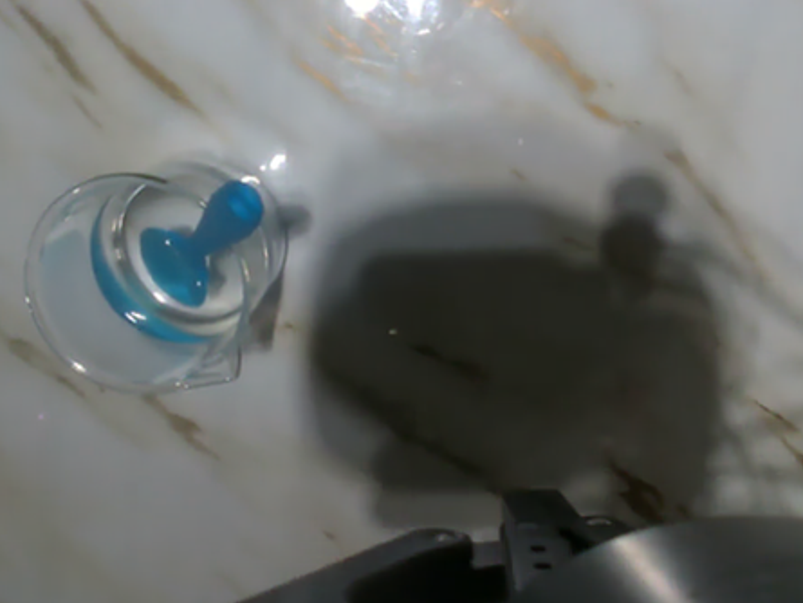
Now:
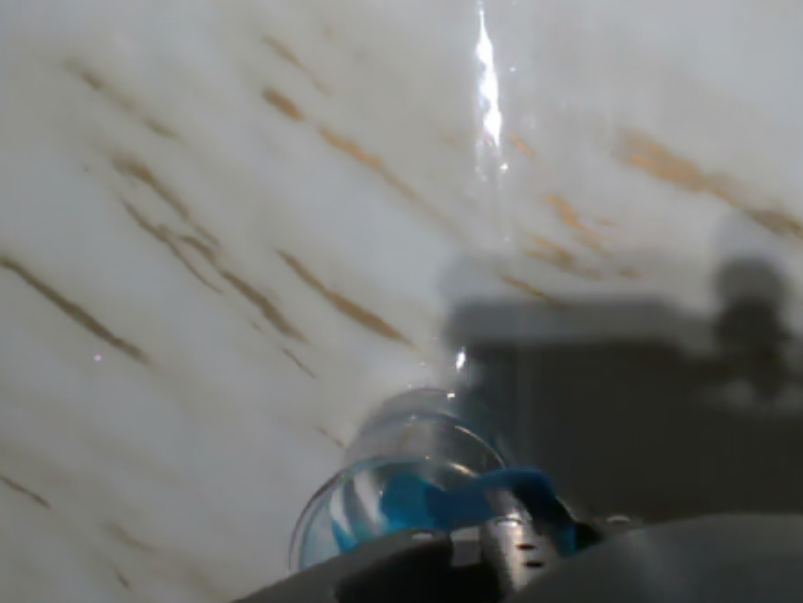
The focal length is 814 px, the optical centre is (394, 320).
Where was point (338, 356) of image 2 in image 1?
[126, 112]
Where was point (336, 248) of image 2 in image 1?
[135, 2]
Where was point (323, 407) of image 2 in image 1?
[107, 159]
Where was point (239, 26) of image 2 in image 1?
out of view
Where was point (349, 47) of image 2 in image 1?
out of view
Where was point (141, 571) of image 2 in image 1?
out of view
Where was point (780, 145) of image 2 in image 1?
out of view
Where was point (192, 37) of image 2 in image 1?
out of view
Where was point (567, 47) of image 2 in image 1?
out of view
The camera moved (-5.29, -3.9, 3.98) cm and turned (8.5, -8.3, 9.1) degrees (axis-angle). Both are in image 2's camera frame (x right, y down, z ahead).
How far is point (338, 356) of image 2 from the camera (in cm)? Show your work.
Same point in image 1: (126, 112)
Lens distortion: small
With the camera's turn undone = (126, 112) rotated by (-8.5, 8.3, -9.1) degrees = (238, 275)
Parallax in x = 238 - 338 = -100 px
Pixels from centre = 238 - 394 = -156 px
Depth = (focal length * move right - pixels from centre * move ahead) / parallax = (814 * (-5.29) - (-156) * 3.98) / (-100) = (-4306.06 - (-620.88)) / (-100) = -3685.18 / (-100) = 36.9 cm
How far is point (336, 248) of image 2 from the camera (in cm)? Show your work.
Same point in image 1: (135, 2)
Lens distortion: small
With the camera's turn undone = (135, 2) rotated by (-8.5, 8.3, -9.1) degrees = (234, 175)
Parallax in x = 234 - 336 = -102 px
Pixels from centre = 234 - 394 = -160 px
Depth = (focal length * move right - pixels from centre * move ahead) / parallax = (814 * (-5.29) - (-160) * 3.98) / (-102) = (-4306.06 - (-636.8)) / (-102) = -3669.26 / (-102) = 36.0 cm
